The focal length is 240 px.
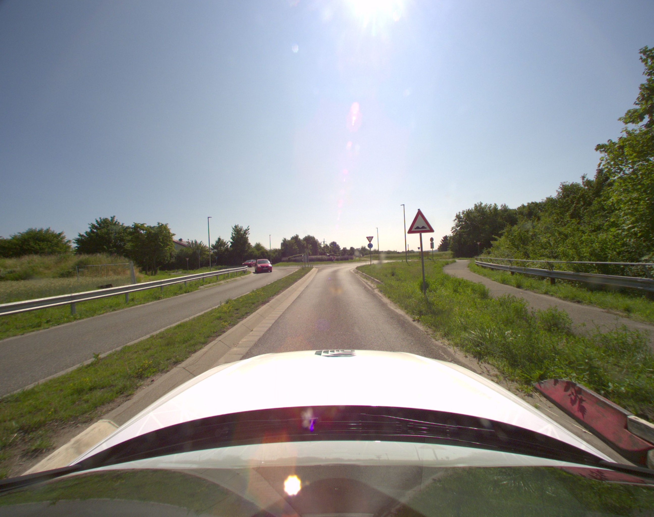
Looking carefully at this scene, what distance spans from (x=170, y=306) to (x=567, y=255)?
1433 centimetres

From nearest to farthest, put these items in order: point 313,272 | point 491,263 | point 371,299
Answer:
point 371,299 < point 491,263 < point 313,272

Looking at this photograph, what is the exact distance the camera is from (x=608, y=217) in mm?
9992

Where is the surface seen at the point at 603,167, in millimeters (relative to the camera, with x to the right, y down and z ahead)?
(9640, -3113, 8661)

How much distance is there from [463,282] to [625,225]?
5.49 m

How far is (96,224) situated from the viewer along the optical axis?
41.3m

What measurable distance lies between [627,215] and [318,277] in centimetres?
1403

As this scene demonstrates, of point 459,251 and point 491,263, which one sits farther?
point 459,251

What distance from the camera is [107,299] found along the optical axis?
35.5 ft

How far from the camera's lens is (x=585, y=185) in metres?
15.7

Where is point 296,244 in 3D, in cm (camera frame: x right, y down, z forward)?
(-1138, -391, 7911)

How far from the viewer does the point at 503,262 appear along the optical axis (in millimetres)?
15225

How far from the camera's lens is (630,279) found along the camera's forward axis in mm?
6609

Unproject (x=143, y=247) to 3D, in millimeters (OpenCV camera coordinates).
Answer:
(-26058, -1258, 33853)

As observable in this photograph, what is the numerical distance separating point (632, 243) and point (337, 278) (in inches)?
462

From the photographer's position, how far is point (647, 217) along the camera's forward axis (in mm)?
7558

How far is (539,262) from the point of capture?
12.3m

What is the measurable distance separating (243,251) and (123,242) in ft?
79.4

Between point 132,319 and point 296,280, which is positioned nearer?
point 132,319

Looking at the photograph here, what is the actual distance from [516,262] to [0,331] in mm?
20298

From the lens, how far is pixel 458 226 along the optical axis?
61.2 metres

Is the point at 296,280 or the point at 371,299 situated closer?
the point at 371,299

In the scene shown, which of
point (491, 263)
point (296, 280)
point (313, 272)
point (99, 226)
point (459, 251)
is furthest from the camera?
point (459, 251)
